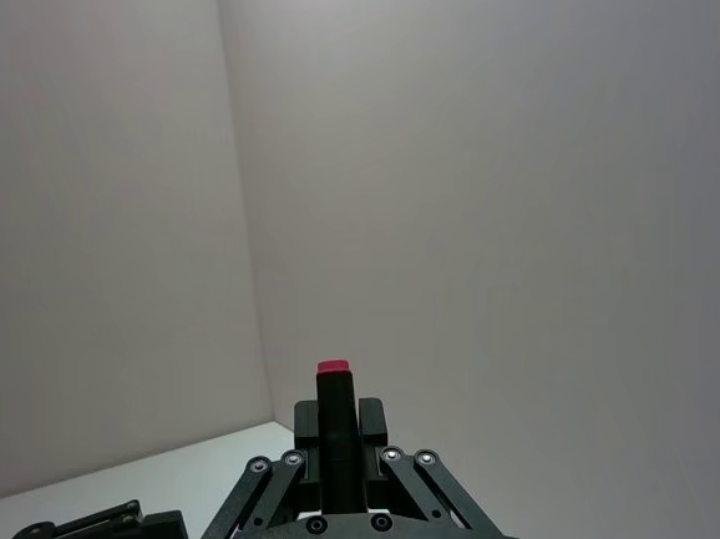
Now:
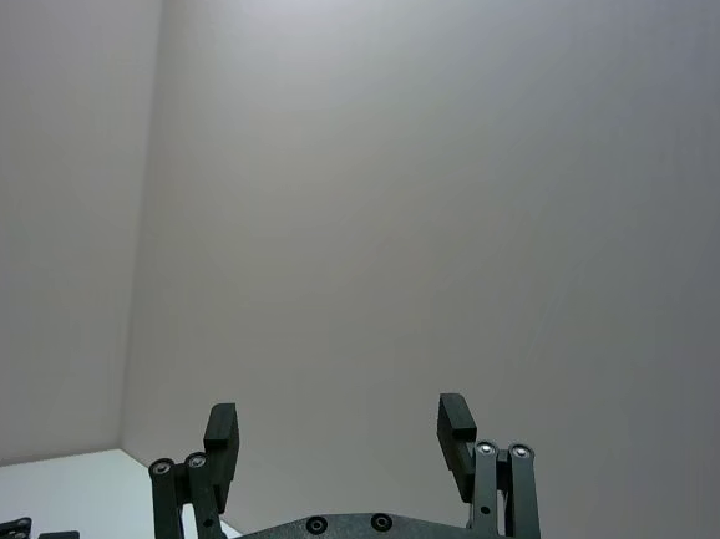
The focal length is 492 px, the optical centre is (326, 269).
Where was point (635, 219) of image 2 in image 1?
out of view
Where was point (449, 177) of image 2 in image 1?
[541, 45]
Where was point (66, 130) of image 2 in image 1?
[151, 132]
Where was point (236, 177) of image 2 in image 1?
[313, 129]
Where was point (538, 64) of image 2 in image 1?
out of view
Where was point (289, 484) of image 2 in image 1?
[435, 436]
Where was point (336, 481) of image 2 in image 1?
[483, 426]
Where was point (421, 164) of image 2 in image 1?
[504, 42]
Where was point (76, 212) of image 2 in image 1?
[180, 207]
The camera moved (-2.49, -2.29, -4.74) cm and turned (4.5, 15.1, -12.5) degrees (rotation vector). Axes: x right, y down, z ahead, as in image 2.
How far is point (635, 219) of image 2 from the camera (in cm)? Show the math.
Same point in image 1: out of view, so can't triangulate
Depth by eye ≈ 32.6 cm
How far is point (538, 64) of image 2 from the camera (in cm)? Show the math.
Same point in image 1: out of view, so can't triangulate
Depth by eye ≈ 37.8 cm
